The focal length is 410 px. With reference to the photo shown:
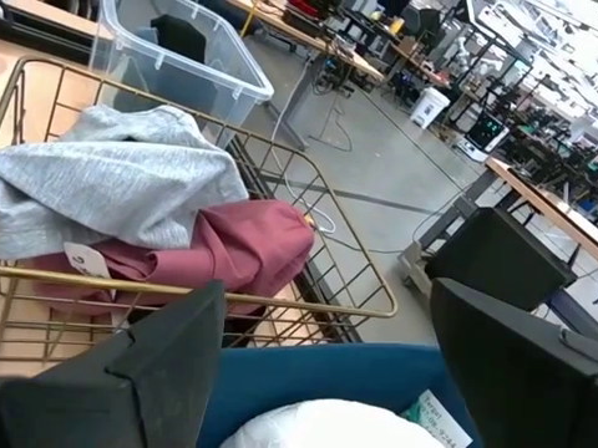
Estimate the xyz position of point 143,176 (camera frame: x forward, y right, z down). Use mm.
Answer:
(269, -105, -32)

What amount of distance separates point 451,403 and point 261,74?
1.317 feet

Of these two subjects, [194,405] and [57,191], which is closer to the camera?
[194,405]

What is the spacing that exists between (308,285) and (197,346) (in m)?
0.380

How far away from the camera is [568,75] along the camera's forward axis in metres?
4.701

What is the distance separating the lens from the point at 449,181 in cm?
484.2

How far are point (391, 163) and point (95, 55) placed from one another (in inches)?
154.39

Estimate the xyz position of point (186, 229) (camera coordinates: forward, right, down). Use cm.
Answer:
(30.0, -8.5, 0.4)

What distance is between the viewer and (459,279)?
2344mm

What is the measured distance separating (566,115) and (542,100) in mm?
315

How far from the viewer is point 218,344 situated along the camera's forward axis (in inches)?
3.83

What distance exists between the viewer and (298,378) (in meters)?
0.222

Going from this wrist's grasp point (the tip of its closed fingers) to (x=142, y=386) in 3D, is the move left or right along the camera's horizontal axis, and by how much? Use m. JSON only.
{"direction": "left", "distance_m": 0.031}

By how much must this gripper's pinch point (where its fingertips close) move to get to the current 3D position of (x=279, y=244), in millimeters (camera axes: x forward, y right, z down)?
(218, -24, -2)

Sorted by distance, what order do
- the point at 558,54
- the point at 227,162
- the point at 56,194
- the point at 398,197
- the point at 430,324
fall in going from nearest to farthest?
the point at 56,194
the point at 227,162
the point at 430,324
the point at 398,197
the point at 558,54

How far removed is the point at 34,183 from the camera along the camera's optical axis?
0.236 metres

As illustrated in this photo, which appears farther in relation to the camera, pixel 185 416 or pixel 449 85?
pixel 449 85

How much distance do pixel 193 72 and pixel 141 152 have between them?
0.517 ft

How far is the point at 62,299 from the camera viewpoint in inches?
10.65

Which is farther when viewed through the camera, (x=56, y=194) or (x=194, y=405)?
(x=56, y=194)

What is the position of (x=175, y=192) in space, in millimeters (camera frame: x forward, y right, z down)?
(282, -88, -22)

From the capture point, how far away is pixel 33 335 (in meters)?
0.268

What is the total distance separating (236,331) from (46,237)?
16.7cm

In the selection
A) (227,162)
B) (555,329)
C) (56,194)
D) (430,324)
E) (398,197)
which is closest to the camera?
(555,329)

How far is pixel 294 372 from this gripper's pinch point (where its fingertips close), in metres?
0.127

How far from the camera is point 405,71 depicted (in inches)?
212.77

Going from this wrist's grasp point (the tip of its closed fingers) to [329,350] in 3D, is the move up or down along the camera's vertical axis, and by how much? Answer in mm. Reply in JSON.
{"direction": "down", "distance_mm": 52}
